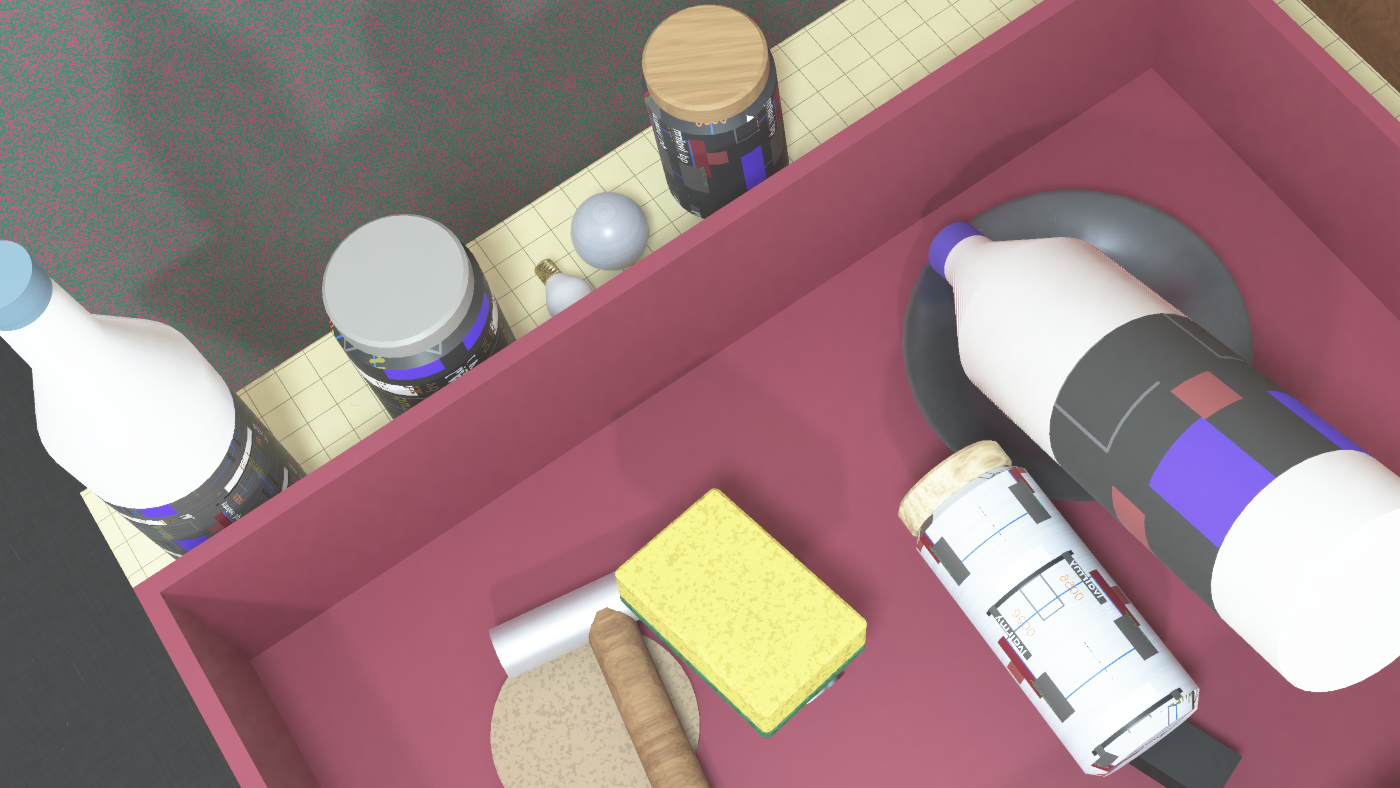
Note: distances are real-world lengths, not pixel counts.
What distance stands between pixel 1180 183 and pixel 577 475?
1.176 feet

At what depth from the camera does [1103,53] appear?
940 millimetres

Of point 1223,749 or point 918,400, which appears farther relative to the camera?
point 918,400

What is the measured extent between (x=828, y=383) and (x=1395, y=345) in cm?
28.8

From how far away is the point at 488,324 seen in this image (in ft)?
2.79

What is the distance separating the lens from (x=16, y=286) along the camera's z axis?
0.67 m

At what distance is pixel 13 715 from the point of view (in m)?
1.72

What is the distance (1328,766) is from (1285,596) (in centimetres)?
20.0

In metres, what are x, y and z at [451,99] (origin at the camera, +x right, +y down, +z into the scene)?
(-0.175, -0.208, 1.260)

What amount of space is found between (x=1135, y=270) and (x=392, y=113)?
548 mm

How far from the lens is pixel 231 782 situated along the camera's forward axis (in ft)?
5.48

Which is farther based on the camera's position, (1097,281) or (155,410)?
(1097,281)

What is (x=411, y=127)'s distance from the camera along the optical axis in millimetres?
1258

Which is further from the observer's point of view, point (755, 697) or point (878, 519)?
point (878, 519)

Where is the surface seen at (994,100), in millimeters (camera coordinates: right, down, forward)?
(150, -149, 909)

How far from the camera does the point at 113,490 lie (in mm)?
771

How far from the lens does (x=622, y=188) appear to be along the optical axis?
3.290 feet
